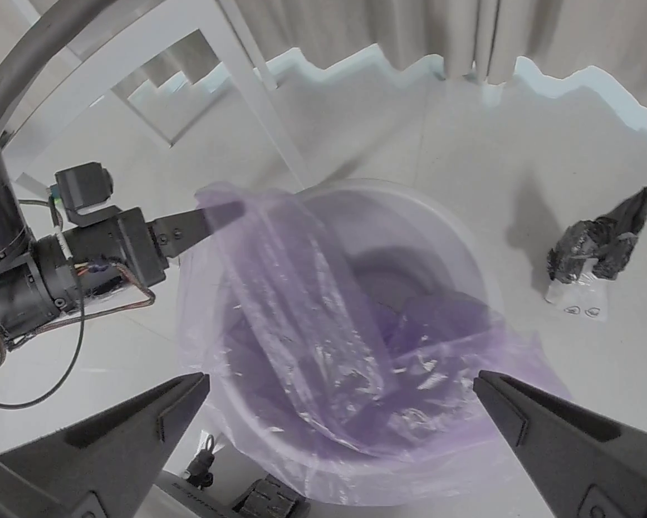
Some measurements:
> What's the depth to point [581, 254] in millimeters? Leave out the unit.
279
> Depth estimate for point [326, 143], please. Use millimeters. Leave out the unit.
566
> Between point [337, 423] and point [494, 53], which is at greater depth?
point [494, 53]
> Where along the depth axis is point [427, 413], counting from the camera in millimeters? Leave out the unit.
174
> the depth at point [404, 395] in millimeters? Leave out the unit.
183
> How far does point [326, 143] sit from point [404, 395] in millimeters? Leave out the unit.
509
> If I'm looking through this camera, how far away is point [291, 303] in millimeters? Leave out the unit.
207
